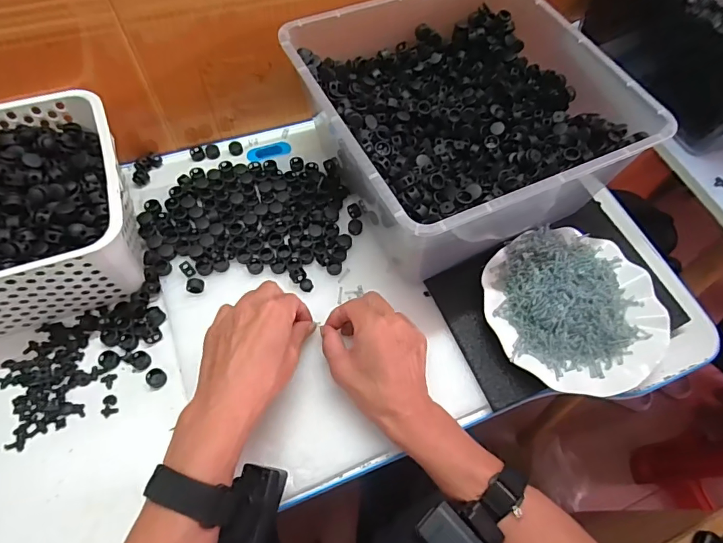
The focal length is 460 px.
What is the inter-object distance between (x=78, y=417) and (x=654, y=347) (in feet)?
1.836

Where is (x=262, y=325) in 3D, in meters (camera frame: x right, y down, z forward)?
(-0.081, 0.045, 0.379)

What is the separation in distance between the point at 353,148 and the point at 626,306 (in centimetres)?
33.2

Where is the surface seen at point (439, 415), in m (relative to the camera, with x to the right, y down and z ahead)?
(0.069, 0.127, 0.396)

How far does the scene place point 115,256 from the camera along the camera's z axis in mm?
426

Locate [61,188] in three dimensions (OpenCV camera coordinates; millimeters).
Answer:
(-278, -77, 442)

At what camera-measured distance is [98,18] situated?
0.522m

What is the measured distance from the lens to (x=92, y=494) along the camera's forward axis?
0.411 metres

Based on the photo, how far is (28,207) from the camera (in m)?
0.434

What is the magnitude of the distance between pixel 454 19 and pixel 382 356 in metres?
0.433

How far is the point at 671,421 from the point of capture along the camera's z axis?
0.998m

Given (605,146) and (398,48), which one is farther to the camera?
(398,48)

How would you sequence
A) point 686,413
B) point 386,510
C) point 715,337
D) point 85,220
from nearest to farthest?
point 85,220, point 715,337, point 386,510, point 686,413

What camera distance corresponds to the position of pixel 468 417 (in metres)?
0.447

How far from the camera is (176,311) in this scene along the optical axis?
48.4 cm

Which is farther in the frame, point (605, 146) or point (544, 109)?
point (544, 109)

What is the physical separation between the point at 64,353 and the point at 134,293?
0.084 metres

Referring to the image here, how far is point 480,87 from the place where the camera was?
567 millimetres

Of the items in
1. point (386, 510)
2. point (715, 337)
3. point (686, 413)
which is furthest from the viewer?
point (686, 413)

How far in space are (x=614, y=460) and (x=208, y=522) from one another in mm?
1054

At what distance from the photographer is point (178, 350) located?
467 millimetres

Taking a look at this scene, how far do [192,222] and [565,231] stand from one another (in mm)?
422
